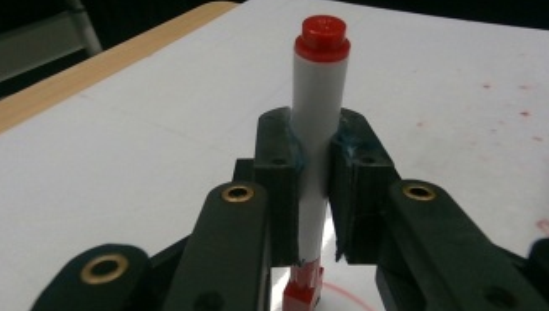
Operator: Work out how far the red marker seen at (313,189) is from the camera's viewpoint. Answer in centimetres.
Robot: approx. 10.1 centimetres
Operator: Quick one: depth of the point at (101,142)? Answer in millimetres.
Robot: approx. 258 millimetres
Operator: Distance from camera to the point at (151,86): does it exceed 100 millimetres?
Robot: yes
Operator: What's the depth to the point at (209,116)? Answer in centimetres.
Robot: approx. 27.0 centimetres
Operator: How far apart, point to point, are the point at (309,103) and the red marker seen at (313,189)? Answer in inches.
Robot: approx. 1.0 inches
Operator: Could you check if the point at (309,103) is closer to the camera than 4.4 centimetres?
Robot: no
